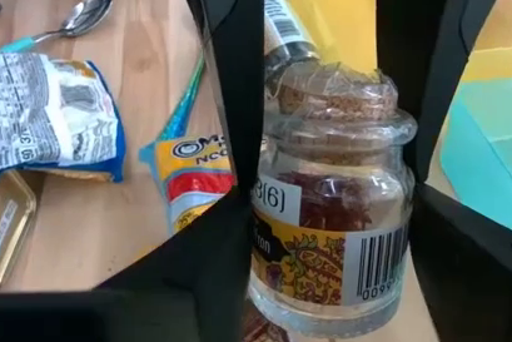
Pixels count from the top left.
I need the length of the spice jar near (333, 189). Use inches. 2.5 in
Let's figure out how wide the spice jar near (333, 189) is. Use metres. 0.037 m
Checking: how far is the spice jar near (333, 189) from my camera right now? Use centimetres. 8.6 cm
